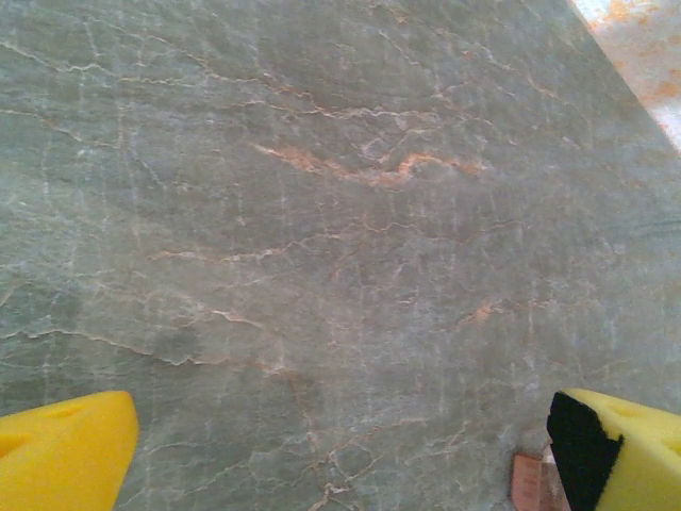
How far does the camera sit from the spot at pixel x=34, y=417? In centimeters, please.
Roughly 7.6 centimeters.
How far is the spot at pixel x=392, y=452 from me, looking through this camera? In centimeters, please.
Roughly 22.7 centimeters.
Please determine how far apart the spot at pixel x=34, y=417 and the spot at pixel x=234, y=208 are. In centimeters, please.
Roughly 12.3 centimeters.
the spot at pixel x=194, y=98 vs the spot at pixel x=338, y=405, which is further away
The spot at pixel x=338, y=405.
